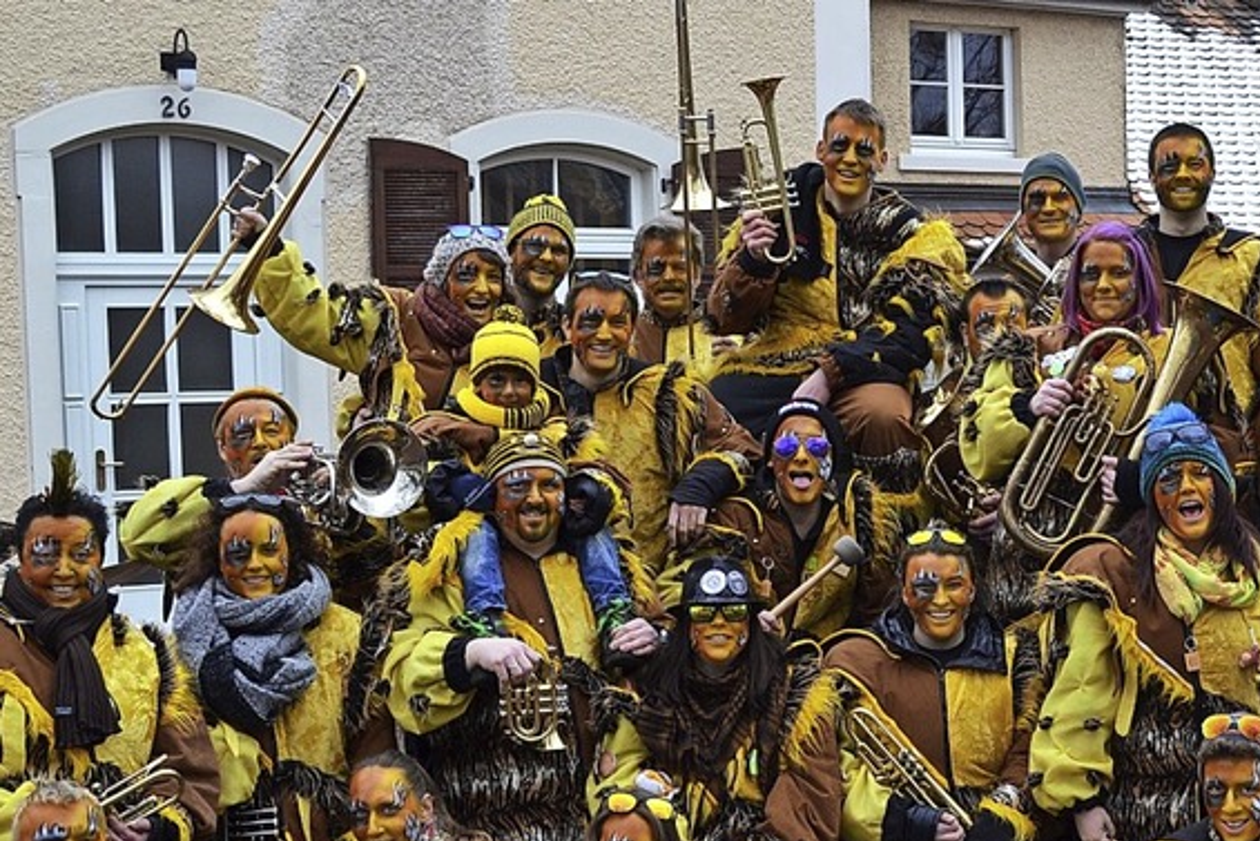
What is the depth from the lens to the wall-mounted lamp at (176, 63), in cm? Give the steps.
Opposite edges: (181, 27), (181, 91)
True size across the line of sight ≈ 33.6 cm
Size in the image = 91 − 27 = 64 px
Focal length ≈ 2250 px
Depth = focal length × true size ÷ size in the image = 2250 × 33.6 ÷ 64 = 1181.2 cm
